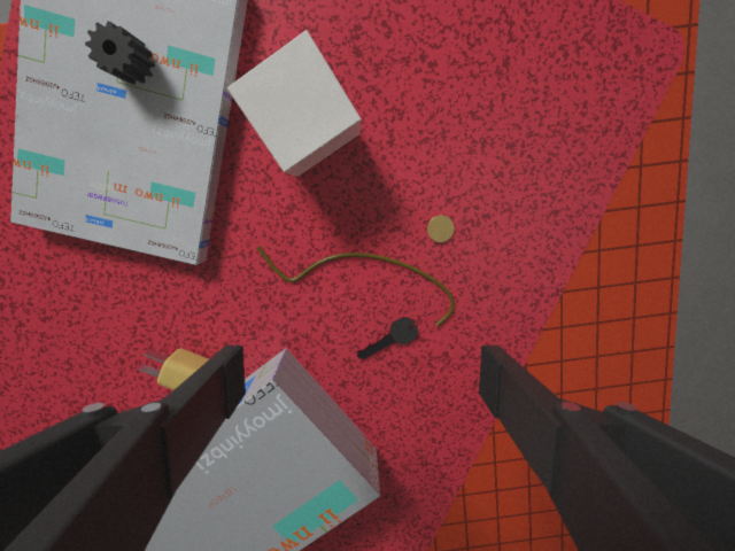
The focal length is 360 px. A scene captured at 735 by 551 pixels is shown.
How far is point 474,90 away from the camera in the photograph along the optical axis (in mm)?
252

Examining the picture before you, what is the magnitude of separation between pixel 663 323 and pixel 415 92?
0.888 ft

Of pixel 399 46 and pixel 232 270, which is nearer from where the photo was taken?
pixel 399 46

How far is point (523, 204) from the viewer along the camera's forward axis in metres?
0.270

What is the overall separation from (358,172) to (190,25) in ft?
0.446

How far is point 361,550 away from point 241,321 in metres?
0.243

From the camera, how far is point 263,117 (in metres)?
0.201

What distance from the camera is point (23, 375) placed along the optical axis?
28.5cm

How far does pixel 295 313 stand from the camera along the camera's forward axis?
0.927 feet

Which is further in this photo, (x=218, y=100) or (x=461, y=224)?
(x=461, y=224)

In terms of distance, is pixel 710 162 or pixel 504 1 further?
pixel 710 162

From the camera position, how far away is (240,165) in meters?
0.257

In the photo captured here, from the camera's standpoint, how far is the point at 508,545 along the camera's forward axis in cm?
34.1

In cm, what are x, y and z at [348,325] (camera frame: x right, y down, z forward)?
(-1.5, 3.9, 28.6)

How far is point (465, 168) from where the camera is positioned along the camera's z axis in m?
0.263

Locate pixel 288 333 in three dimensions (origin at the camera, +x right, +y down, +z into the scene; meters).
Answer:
(-0.062, 0.046, 0.286)

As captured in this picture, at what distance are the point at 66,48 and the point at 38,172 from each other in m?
0.080
